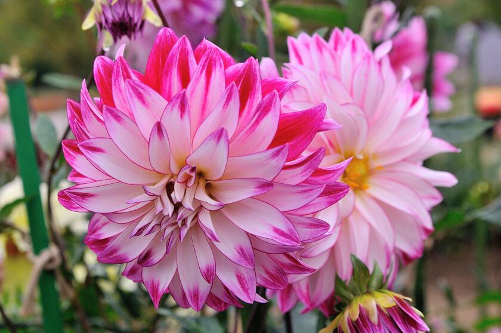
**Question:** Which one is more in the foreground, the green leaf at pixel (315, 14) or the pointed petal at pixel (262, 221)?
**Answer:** pointed petal

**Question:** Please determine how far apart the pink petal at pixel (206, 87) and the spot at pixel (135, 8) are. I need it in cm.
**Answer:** 7.0

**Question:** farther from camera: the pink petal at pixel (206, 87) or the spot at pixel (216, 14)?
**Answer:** spot at pixel (216, 14)

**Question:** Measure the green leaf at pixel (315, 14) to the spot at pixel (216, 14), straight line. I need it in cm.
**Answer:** 9.7

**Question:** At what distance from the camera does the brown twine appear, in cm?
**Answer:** 46.8

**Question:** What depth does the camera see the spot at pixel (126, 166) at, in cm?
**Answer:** 34.0

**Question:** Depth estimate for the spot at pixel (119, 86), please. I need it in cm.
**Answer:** 33.7

